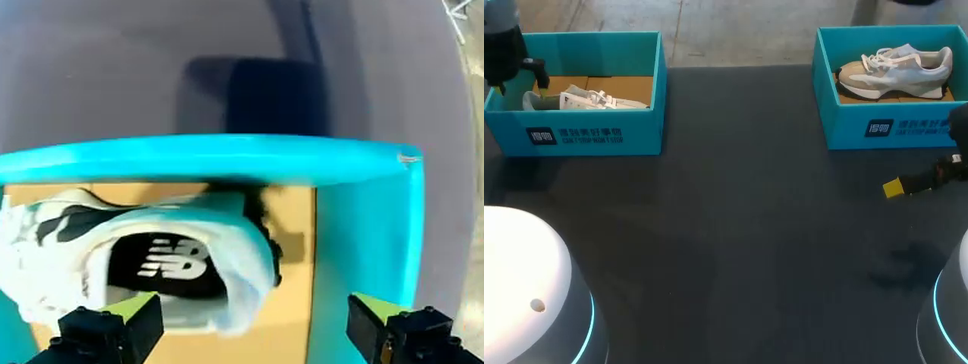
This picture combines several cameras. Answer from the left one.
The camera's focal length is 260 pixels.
In the real scene, the spot at pixel (89, 101) and the white shoe at (130, 254) are separated by 16 cm, point to point.
In the real scene, the spot at pixel (346, 2) and the spot at pixel (154, 74) are separated by 23 cm, point to point.
In the real scene, the spot at pixel (401, 123) and the spot at pixel (352, 86) are separated by 7 cm, point to point.
In the real scene, the spot at pixel (140, 126) and the spot at pixel (96, 286) are separated by 15 cm, point to point.
